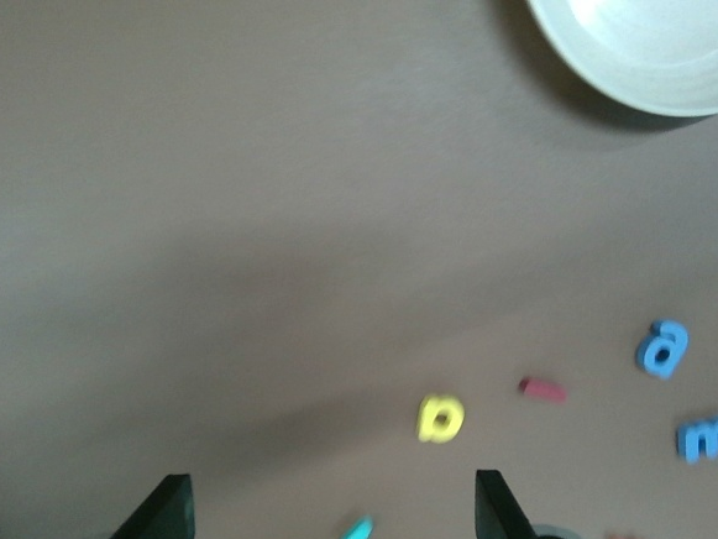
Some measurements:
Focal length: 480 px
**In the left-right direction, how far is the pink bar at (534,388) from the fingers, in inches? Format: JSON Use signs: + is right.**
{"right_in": 4.5}

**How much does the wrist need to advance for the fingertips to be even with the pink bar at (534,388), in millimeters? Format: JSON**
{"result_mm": 133}

